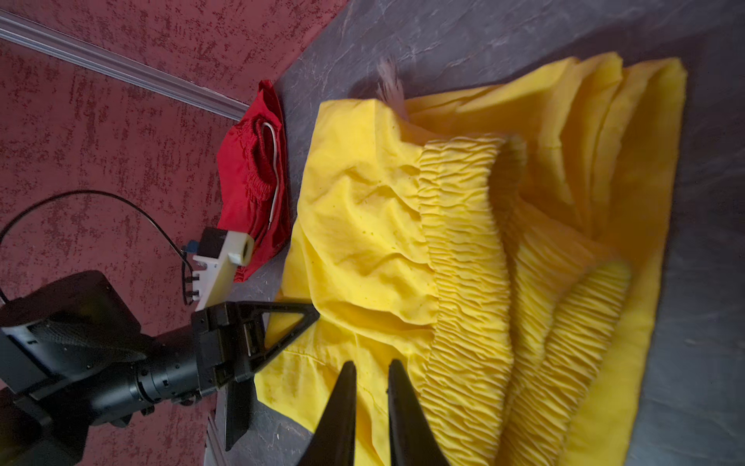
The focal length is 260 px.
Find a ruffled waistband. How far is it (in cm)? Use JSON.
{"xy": [464, 242], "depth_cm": 11.9}
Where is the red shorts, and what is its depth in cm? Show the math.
Position in the image: (251, 181)
Edges: (249, 108), (256, 270)
Size in pixels = sqrt((256 - 249)^2 + (270 - 108)^2) = 162 px
Physical size: about 28.8 cm
Distance from the camera = focal length * physical size / size in pixels = 260 * 28.8 / 162 = 46.2 cm
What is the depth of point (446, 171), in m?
0.121
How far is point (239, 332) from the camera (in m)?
0.253
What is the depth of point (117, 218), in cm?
55.5
